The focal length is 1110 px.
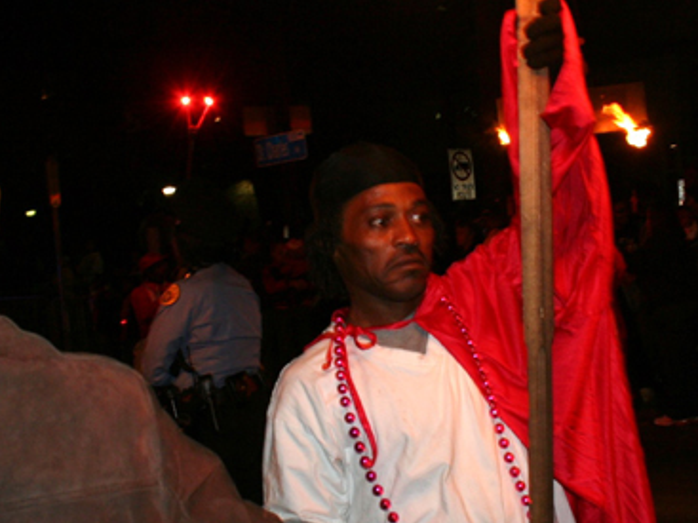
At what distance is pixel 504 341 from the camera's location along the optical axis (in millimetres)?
2690

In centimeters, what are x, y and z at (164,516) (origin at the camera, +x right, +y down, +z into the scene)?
(-29, 41, 179)

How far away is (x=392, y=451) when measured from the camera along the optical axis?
97.8 inches

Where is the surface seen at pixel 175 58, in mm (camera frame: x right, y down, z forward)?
(-4633, -5476, 30410)

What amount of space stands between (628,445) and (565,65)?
40.1 inches

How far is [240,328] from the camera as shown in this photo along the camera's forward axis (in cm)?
567

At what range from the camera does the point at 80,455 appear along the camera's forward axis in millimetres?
1662

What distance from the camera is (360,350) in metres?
2.63

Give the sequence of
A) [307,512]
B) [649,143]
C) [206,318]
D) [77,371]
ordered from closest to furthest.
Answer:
[77,371] < [307,512] < [206,318] < [649,143]

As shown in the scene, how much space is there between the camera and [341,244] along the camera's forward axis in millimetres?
2879

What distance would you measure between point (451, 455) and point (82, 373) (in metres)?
1.03

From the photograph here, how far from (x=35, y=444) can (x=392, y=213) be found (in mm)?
1382

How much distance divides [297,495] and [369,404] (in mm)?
261

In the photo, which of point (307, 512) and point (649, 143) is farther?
point (649, 143)

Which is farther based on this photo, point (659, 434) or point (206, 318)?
point (659, 434)

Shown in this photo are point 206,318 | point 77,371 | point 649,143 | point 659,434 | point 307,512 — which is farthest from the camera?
point 649,143

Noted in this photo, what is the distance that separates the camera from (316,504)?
244cm

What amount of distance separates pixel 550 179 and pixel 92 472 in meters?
1.04

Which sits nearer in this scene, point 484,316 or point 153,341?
point 484,316

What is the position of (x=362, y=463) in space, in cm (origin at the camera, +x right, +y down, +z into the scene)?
(3, 45, 248)

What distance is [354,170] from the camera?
2882mm

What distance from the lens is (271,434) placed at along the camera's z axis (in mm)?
2560

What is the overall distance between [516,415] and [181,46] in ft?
93.8
